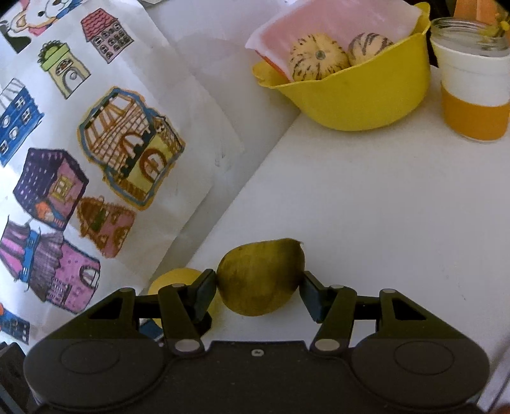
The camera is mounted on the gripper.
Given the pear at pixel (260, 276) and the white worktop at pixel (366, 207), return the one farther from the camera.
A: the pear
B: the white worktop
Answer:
B: the white worktop
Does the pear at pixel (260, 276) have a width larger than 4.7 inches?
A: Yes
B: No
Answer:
B: No
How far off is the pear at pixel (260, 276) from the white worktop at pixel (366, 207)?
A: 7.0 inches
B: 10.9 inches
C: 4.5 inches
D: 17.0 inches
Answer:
C: 4.5 inches
